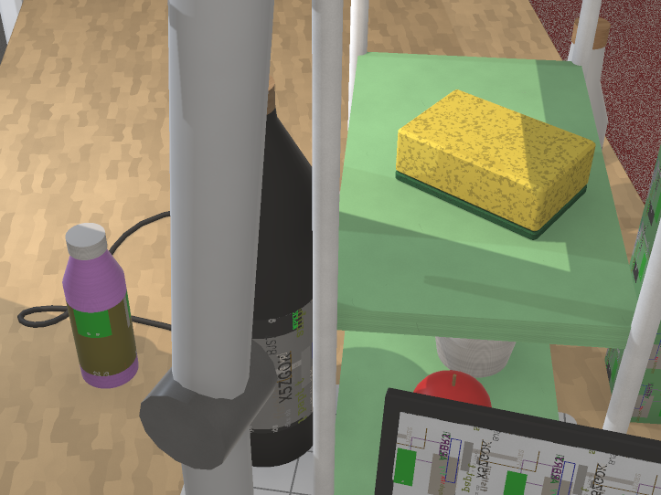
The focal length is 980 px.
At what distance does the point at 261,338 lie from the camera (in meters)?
0.670

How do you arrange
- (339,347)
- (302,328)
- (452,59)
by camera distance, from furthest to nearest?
(339,347), (452,59), (302,328)

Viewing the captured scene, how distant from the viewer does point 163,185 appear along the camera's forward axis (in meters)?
1.048

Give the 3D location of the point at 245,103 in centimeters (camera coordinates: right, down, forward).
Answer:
(-3.6, -6.1, 41.6)

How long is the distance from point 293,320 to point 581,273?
7.84 inches

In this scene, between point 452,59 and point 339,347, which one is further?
point 339,347

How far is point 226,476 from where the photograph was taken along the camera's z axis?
1.919 ft

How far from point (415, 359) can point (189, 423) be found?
0.323m

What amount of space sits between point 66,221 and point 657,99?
6.309 ft

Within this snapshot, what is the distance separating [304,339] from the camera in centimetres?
69.1

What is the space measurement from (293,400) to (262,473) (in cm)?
7.3

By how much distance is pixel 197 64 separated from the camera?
1.313 ft

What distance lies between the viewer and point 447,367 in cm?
81.8

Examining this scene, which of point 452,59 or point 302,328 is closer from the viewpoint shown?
point 302,328

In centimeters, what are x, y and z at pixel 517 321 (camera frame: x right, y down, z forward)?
(10.3, 4.1, 54.4)

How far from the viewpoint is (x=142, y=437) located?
2.561ft

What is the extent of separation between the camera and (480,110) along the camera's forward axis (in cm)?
64.1

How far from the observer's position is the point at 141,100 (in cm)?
118.4

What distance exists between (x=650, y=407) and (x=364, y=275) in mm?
336

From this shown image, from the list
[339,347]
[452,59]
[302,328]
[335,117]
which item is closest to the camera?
[335,117]

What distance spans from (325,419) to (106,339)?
10.22 inches

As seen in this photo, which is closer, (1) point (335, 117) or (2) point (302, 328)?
(1) point (335, 117)

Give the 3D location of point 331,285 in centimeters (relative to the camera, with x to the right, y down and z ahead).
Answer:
(0.0, 2.0, 53.1)
